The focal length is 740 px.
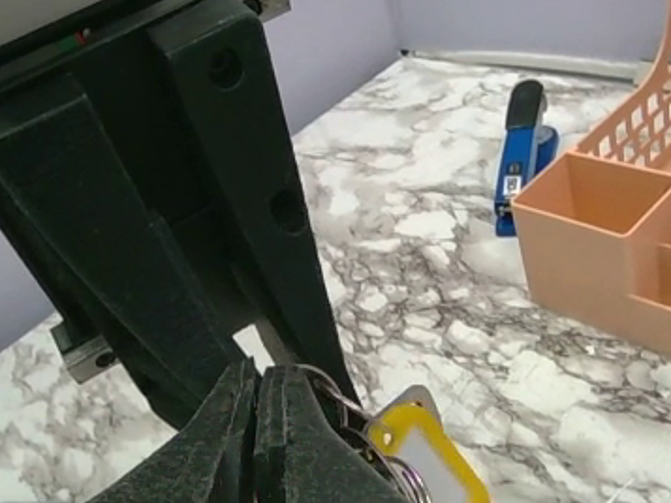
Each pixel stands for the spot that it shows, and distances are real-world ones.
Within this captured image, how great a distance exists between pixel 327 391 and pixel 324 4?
2.632 ft

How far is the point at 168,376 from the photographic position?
17.8 cm

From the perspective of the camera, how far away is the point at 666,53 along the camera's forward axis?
1.810 ft

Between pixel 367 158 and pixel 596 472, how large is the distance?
0.429 metres

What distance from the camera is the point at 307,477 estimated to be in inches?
3.38

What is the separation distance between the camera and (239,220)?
0.506 feet

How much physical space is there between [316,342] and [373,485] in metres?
0.077

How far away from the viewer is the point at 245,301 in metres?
0.167

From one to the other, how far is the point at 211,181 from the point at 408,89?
73.8cm

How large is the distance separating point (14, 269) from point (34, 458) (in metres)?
0.240

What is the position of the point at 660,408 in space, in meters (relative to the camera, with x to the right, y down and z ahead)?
(0.190, 0.092, 0.438)

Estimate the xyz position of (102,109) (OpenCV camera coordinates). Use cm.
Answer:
(-4.6, -2.8, 14.4)

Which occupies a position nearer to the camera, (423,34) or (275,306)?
(275,306)

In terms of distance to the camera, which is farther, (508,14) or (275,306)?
(508,14)

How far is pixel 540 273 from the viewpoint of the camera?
0.509 metres

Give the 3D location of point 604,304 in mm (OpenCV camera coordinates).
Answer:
(171, 34, 479)

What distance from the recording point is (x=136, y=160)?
0.149 m

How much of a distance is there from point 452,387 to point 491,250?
0.465 ft

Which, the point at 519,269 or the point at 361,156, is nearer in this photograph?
the point at 519,269

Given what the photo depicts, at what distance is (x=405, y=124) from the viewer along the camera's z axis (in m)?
0.801

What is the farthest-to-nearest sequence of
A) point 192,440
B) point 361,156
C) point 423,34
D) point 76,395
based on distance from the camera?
point 423,34
point 361,156
point 76,395
point 192,440

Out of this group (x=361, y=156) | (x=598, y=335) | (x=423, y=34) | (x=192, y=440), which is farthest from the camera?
(x=423, y=34)

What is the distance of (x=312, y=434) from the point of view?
0.102m
